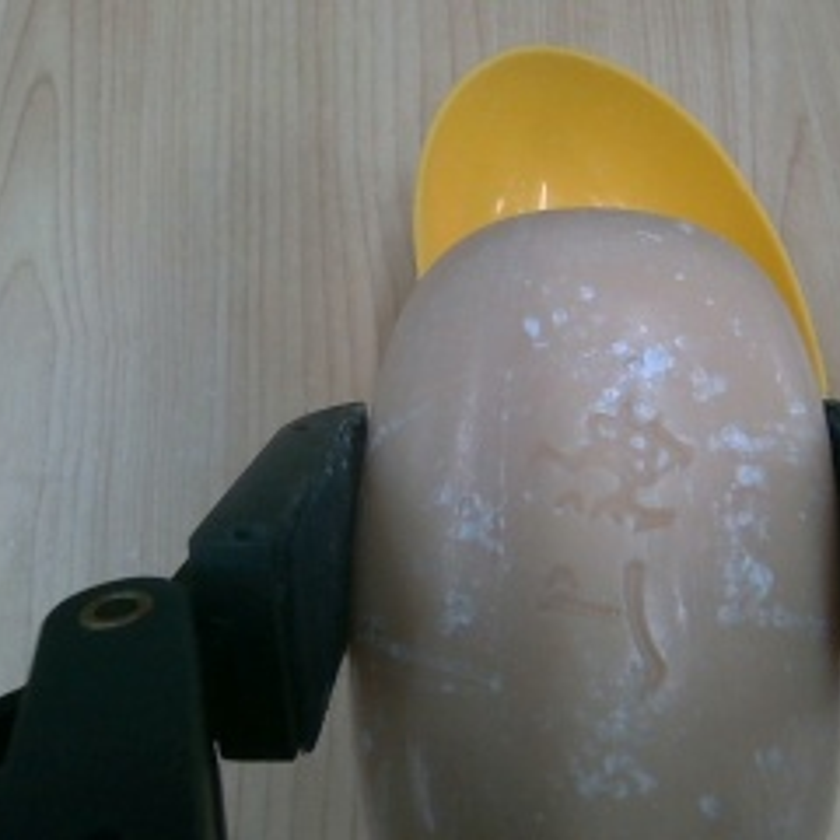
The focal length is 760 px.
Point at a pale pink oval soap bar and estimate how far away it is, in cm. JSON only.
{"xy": [600, 621], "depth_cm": 6.6}
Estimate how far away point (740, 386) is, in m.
0.074
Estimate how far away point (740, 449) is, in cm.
7.1
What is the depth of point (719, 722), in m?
0.065
